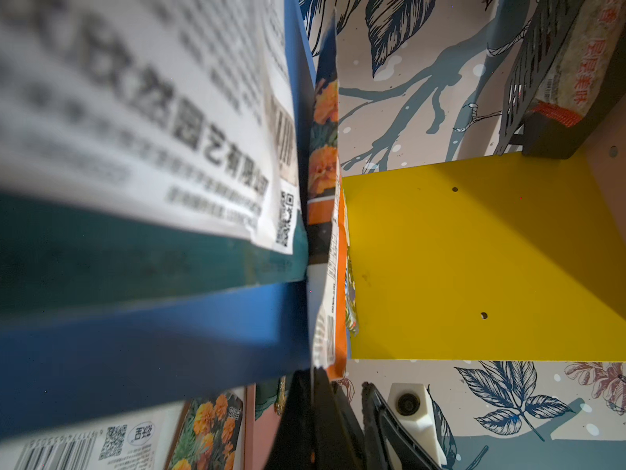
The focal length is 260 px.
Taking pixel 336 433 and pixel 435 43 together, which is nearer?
pixel 336 433

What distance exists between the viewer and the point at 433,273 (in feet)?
0.899

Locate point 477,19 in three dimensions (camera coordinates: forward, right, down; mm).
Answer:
(327, 207, -254)

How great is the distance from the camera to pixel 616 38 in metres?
0.158

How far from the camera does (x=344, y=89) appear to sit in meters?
0.413

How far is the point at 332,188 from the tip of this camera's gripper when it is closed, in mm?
67

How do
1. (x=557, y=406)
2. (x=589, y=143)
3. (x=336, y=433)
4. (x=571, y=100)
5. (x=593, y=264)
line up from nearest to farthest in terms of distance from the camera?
1. (x=336, y=433)
2. (x=571, y=100)
3. (x=593, y=264)
4. (x=589, y=143)
5. (x=557, y=406)

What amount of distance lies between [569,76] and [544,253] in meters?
0.149

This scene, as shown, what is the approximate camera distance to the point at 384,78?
0.398m

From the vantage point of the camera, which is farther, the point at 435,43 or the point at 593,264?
the point at 435,43

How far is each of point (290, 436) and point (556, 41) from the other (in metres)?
0.286

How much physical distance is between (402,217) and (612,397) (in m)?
0.580

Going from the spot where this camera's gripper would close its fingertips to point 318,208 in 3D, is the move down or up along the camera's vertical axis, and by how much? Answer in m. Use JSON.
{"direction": "up", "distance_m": 0.059}

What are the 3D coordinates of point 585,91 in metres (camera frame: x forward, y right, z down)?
(0.168, 0.174, -0.086)

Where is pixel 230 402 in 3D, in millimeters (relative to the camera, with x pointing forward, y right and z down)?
(299, -93, 175)

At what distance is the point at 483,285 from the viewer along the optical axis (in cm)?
25.9

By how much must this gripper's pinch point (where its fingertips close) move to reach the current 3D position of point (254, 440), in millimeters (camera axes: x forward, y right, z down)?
(244, -73, 196)

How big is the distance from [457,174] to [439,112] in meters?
0.202

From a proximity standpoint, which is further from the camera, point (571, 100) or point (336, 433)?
point (571, 100)

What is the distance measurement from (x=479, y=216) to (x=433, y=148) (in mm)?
283

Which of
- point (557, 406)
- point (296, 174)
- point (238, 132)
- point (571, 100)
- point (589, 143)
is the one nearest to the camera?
point (238, 132)

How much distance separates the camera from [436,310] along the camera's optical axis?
26.2 cm

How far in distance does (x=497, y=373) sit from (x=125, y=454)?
65.2cm

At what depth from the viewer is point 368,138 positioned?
50.2 cm

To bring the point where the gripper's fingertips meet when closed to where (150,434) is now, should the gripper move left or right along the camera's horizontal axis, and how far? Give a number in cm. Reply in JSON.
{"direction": "left", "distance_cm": 12.0}

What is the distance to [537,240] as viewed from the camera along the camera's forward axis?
0.852 feet

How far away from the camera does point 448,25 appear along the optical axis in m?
0.335
